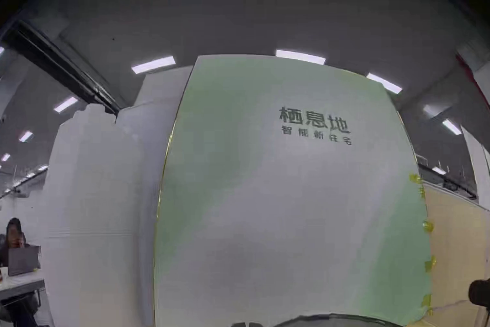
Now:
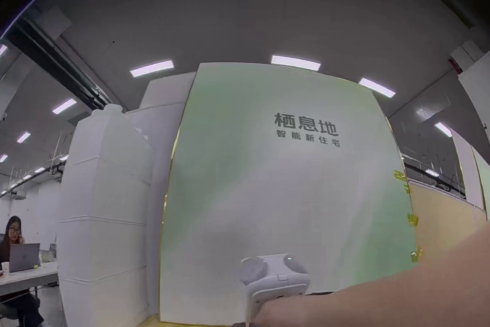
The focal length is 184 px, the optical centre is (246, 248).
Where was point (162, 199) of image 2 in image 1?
[155, 204]
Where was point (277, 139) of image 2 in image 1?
[282, 136]
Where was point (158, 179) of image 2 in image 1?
[151, 182]
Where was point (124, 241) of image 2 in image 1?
[115, 252]
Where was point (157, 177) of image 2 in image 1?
[150, 180]
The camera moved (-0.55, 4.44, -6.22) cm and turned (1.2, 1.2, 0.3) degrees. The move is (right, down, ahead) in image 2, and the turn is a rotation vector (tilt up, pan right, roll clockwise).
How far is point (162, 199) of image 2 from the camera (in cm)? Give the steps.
Same point in image 1: (155, 204)
Lens distortion: too large to triangulate
Depth by eye ≈ 56.8 cm
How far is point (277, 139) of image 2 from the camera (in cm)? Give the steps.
Same point in image 1: (282, 136)
Lens distortion: too large to triangulate
Depth by eye ≈ 67.8 cm
